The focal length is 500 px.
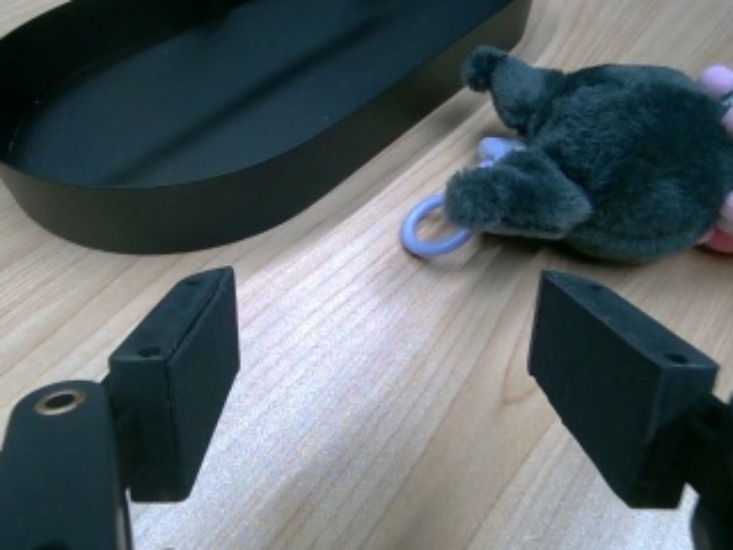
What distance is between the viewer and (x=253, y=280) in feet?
0.535

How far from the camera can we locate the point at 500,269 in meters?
0.169

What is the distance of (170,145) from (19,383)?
108 millimetres

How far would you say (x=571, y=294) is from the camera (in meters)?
0.088

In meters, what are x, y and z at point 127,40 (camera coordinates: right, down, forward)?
(-0.121, -0.119, 0.243)

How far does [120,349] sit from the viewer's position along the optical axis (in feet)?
0.221

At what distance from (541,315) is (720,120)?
9.7 centimetres

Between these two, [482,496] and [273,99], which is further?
[273,99]

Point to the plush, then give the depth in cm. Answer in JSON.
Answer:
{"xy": [610, 161], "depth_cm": 14.4}

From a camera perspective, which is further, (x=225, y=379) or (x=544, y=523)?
(x=544, y=523)

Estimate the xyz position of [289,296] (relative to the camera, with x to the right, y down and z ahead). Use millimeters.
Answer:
(-25, 7, 159)

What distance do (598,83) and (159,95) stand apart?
0.591 feet

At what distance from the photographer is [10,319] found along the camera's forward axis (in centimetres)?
15.0

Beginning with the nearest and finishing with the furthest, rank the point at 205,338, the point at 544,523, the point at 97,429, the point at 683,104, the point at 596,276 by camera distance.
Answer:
the point at 97,429, the point at 205,338, the point at 544,523, the point at 683,104, the point at 596,276

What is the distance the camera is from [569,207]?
143 millimetres

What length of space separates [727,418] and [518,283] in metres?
0.102

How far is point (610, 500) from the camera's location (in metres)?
0.125

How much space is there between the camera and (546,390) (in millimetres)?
96
